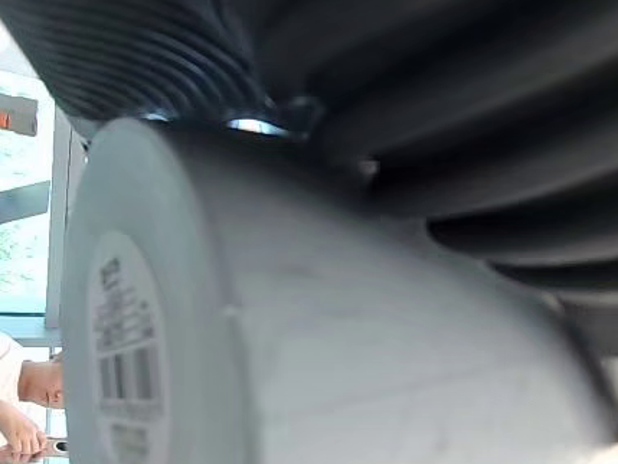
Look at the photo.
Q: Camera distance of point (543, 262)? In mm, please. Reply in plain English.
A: Seen from the camera, point (543, 262) lies at a depth of 64 millimeters.
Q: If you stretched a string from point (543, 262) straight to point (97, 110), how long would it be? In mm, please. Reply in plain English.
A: From point (543, 262) to point (97, 110) it is 84 millimeters.
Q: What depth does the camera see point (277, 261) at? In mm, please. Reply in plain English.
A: The z-distance from the camera to point (277, 261) is 58 millimeters.
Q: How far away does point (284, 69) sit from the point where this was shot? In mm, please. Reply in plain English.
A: From the viewpoint of this photo, point (284, 69) is 63 millimeters away.
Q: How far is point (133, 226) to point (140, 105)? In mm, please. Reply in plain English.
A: Point (140, 105) lies at a distance from point (133, 226) of about 26 millimeters.
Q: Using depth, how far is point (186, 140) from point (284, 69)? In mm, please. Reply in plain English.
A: The segment joining point (186, 140) and point (284, 69) has a length of 17 millimeters.
